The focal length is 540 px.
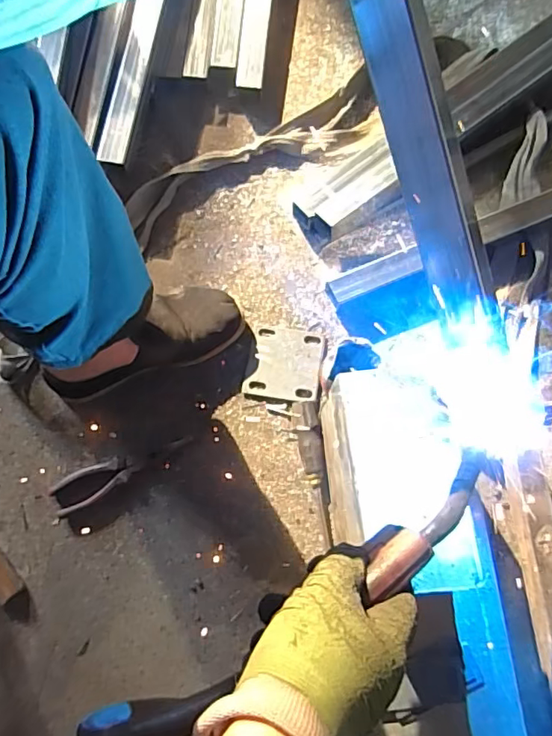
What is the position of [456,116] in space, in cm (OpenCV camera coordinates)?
(28.6, -39.9, 84.1)

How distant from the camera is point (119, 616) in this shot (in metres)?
0.702

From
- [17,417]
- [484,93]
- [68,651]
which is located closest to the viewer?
[68,651]

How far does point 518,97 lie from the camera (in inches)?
33.67

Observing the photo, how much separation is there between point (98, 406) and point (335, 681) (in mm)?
571

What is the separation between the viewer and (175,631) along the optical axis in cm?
69.6

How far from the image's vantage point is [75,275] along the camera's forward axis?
1.478 feet

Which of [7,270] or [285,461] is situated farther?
[285,461]

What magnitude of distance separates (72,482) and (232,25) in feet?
2.432

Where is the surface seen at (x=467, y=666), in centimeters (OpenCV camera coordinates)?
(19.5, 30.3, 54.4)

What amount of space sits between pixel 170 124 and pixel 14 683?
0.821 metres

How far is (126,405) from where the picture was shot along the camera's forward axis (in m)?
0.765

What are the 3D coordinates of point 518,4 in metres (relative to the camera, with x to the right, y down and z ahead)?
(0.431, -0.649, 0.943)

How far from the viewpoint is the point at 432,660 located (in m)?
0.541

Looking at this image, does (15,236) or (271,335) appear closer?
(15,236)

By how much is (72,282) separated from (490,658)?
54.9 cm

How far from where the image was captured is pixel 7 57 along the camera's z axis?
290 millimetres

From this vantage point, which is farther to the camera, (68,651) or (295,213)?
(295,213)

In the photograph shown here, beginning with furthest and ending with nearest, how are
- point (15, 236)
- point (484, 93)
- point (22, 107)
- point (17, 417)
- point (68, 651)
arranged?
point (484, 93) → point (17, 417) → point (68, 651) → point (15, 236) → point (22, 107)

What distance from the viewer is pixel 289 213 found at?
0.834 m

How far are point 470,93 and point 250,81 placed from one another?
0.353 metres

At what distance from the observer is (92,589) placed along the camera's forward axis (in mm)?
709

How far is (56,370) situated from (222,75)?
21.74 inches
